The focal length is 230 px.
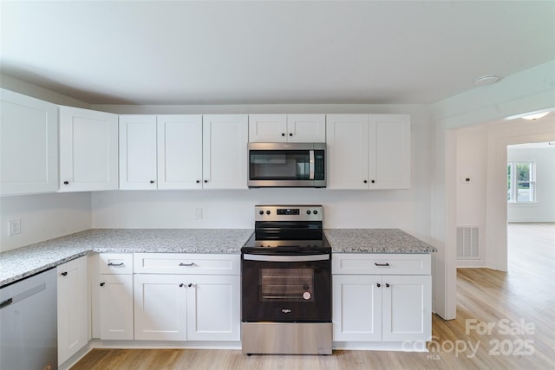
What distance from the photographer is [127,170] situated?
2271mm

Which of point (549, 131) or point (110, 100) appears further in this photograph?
point (549, 131)

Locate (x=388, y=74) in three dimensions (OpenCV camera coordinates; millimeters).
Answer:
(879, -868, 1783)

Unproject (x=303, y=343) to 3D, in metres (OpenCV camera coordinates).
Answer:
(0.22, 1.31, 1.87)

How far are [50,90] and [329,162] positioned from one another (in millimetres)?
2736

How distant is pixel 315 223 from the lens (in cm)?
248

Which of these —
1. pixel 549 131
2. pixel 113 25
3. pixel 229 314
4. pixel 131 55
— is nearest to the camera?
pixel 113 25

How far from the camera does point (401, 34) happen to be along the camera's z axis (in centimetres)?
126

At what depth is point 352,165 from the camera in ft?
7.41

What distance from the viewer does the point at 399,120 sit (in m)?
2.24

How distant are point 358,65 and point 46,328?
2855mm

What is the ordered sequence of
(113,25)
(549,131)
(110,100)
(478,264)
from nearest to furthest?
(113,25) → (110,100) → (549,131) → (478,264)

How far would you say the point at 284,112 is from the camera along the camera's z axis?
8.27 ft

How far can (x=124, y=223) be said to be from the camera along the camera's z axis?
8.49ft

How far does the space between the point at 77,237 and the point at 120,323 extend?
3.12ft

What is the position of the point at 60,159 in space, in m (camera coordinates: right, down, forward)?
(-1.86, -0.22, 1.93)

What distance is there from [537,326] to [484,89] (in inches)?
94.3

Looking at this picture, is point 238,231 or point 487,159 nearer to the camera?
point 238,231

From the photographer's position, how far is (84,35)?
129 centimetres

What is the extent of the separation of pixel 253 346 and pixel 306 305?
557 mm

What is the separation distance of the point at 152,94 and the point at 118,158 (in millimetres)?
717

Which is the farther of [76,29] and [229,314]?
[229,314]

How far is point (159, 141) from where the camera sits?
2270 mm
